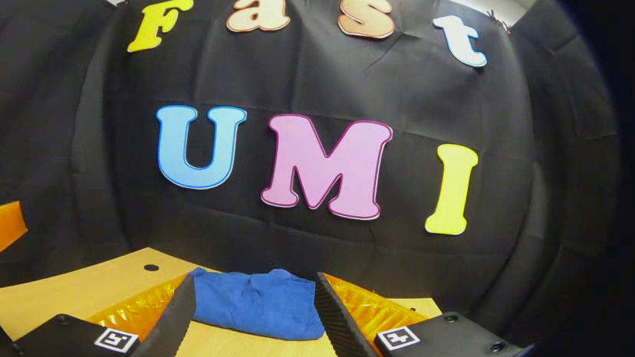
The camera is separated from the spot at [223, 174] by 72.0 cm.
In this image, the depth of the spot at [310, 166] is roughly 71.1 cm.
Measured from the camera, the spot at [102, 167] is 68.4 cm away.
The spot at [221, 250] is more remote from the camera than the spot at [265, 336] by 28.2 cm.
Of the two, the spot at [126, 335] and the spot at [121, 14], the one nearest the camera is the spot at [126, 335].
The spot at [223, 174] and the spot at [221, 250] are 29.8 cm apart.
